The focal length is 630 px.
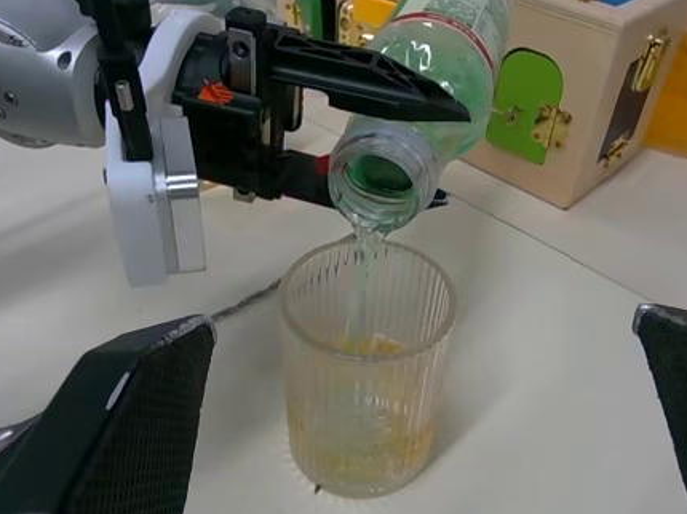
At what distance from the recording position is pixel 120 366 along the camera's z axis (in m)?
0.073

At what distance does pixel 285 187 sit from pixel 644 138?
0.365m

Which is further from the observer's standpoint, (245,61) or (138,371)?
(245,61)

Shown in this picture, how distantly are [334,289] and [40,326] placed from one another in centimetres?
17.8

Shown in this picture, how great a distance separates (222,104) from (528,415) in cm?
20.2

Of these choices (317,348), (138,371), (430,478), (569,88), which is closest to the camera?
(138,371)

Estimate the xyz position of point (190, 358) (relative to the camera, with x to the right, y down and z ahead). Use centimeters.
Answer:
(-2.2, 1.5, 9.2)

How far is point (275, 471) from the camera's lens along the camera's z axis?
10.89 inches

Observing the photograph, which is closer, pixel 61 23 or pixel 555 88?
pixel 61 23

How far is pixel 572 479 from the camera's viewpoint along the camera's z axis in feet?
0.900

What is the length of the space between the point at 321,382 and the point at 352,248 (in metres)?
0.057

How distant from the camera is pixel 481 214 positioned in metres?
0.430

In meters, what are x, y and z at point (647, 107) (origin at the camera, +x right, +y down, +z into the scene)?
(0.222, -0.109, 0.453)

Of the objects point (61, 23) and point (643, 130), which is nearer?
point (61, 23)

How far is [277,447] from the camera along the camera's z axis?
0.286 m

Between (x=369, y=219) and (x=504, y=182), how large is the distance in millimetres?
246

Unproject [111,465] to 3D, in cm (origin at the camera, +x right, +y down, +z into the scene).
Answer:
(-2.4, 2.2, 6.4)

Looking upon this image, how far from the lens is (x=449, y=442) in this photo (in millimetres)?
289

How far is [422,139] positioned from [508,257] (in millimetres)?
181

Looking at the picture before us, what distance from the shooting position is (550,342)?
0.339m

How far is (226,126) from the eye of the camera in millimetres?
223

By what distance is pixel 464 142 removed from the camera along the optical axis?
259 mm

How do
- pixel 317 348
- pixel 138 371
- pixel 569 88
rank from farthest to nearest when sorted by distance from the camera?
pixel 569 88 > pixel 317 348 > pixel 138 371
